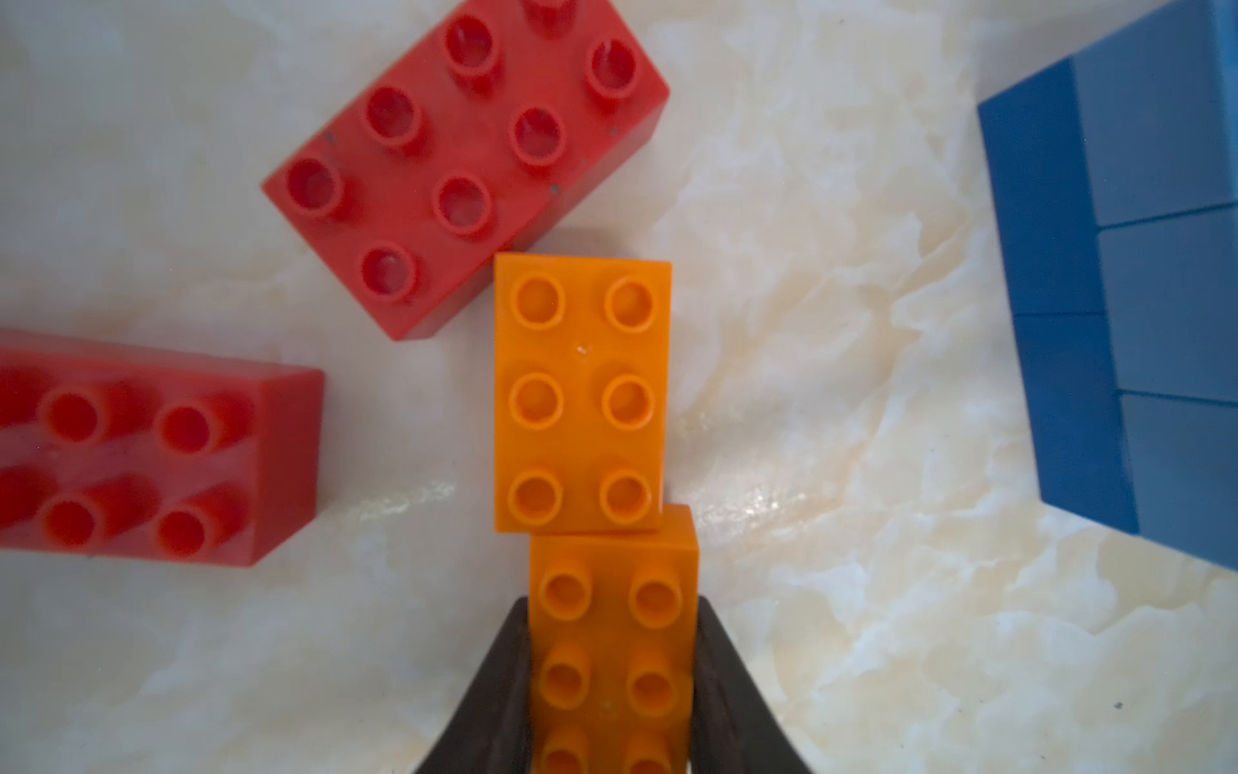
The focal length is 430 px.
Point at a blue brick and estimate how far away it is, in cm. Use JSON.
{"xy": [1064, 342], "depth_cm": 9.6}
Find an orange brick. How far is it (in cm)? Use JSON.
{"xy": [582, 313], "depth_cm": 7.1}
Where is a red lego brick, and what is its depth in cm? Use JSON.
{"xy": [161, 449], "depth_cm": 7.3}
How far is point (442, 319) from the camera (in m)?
0.085
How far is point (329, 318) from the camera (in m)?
0.090
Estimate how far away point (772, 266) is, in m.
0.099
